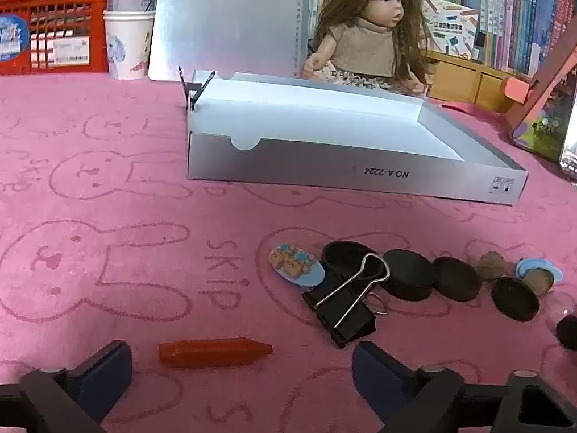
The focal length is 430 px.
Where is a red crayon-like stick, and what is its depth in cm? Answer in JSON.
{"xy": [214, 353], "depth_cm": 16.6}
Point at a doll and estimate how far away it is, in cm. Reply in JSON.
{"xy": [368, 31], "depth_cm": 54.4}
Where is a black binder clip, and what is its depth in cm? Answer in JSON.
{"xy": [342, 304], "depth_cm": 19.4}
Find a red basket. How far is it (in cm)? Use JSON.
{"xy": [12, 34], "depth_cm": 54.0}
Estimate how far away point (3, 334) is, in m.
0.164
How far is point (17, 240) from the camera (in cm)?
21.9
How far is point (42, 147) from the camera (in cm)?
32.7
